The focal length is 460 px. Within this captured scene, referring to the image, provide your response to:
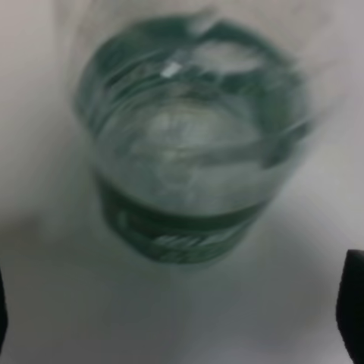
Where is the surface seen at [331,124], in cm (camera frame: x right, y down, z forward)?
(6.7, -2.6, 21.0)

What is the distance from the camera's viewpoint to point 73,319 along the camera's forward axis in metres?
0.164

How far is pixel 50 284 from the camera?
16.8 centimetres

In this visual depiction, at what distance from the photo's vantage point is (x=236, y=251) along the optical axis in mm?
182

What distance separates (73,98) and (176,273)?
0.299 feet

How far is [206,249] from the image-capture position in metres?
0.179

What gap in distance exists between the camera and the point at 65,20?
0.725 ft

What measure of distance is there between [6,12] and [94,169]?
0.304 ft

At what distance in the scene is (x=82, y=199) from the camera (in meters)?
0.184

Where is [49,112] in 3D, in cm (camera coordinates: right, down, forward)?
(-5.9, -3.1, 20.1)

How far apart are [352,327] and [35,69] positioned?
170 millimetres

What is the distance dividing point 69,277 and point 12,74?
0.099 meters

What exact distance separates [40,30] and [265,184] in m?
0.128

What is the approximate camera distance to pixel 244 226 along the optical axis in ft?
0.605

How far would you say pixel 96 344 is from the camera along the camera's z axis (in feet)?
0.526

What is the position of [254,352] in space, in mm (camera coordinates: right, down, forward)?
(26, 60, 165)

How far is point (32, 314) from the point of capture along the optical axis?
6.40 inches
